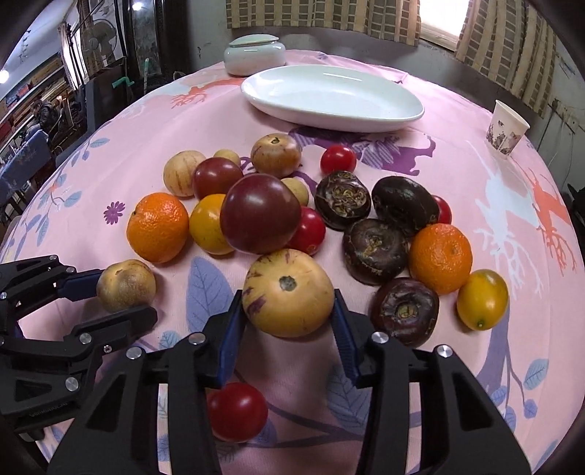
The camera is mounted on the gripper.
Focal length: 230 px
Now determine: the spot at <289, 398> or the spot at <463, 160>, which is farther from the camera?
Answer: the spot at <463, 160>
Now determine: the spot at <351, 405> or the spot at <335, 263>, which is farther from the camera?
Answer: the spot at <335, 263>
Now determine: the spot at <261, 369> or the spot at <480, 256>, which is farther from the camera?
Answer: the spot at <480, 256>
What's the range from the camera to the spot at <222, 356> (inches)?
Answer: 2.8 inches
Distance of the spot at <480, 256> relative to the spot at <335, 263> (inches)?
Answer: 5.1 inches
